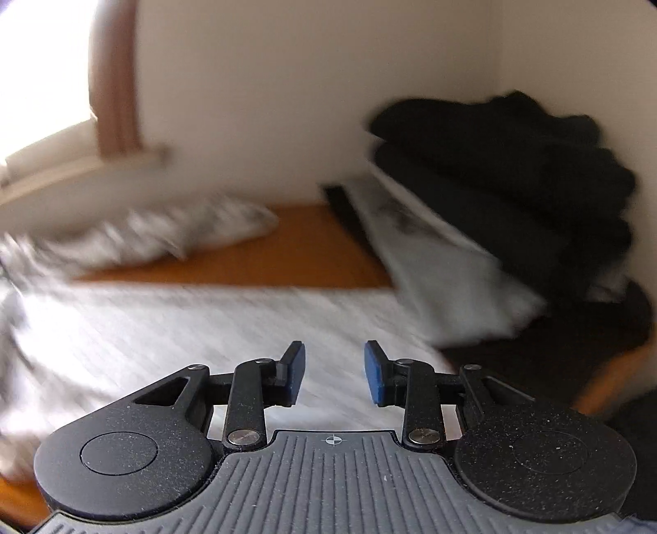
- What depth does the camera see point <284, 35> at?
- 0.312 m.
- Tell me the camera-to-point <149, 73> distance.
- 0.286 m.
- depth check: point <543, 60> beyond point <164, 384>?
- Yes.
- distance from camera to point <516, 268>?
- 0.209 m.
